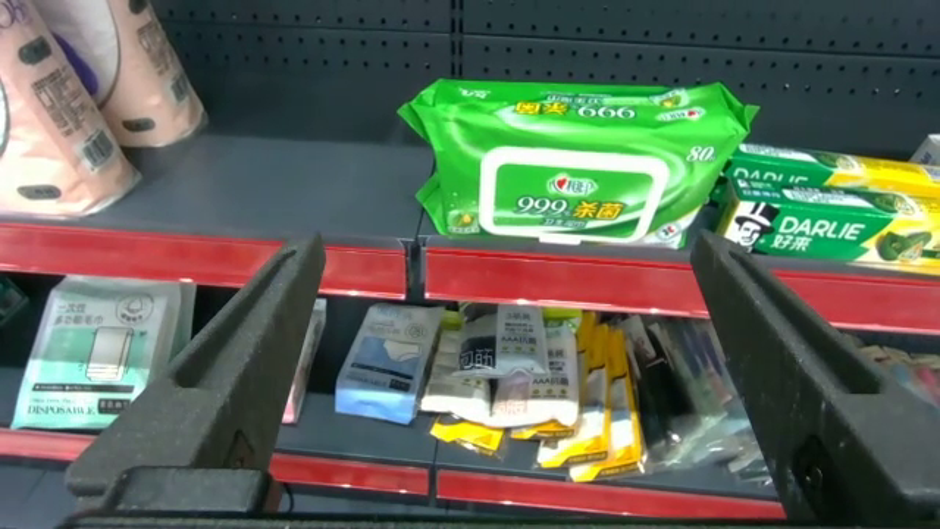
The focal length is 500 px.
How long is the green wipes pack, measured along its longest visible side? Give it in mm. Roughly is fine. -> 178
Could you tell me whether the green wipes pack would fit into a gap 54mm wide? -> Nope.
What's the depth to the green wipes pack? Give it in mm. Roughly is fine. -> 302
